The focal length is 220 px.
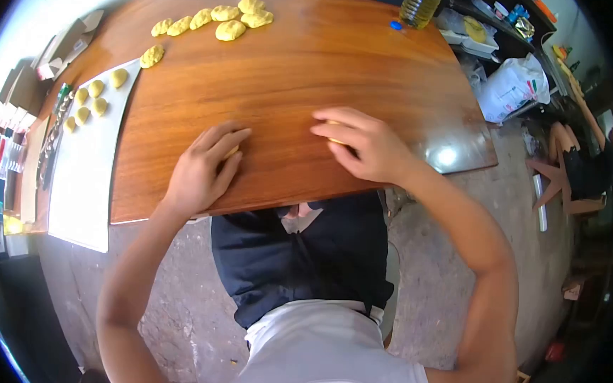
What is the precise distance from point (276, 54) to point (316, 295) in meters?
0.491

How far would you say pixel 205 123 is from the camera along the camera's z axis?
32.0 centimetres

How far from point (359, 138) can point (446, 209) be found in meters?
0.165

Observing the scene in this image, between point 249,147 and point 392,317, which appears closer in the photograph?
point 249,147

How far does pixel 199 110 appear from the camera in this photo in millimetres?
320

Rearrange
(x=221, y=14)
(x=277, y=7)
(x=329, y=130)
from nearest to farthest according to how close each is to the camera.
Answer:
(x=329, y=130) < (x=221, y=14) < (x=277, y=7)

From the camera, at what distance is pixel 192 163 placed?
0.256m

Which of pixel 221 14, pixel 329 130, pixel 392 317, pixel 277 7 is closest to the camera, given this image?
pixel 329 130

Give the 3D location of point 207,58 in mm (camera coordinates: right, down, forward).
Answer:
(-189, -260, 335)

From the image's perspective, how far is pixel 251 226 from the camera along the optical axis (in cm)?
48.2

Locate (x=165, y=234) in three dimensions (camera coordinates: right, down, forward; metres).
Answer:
(-0.201, 0.062, 0.260)

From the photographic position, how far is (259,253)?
1.520 ft

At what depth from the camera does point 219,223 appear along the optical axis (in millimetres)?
479

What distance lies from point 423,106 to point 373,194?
254 millimetres

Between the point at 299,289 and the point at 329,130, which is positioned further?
the point at 299,289

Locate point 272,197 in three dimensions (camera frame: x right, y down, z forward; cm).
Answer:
(-4.9, 0.8, 31.4)

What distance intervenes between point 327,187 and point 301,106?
0.134m

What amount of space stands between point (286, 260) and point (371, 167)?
0.943ft

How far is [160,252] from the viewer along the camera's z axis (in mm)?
259

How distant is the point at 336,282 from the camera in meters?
0.450

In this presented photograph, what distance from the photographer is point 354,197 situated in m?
0.521

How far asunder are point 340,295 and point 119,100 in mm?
655

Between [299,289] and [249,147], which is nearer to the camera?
[249,147]
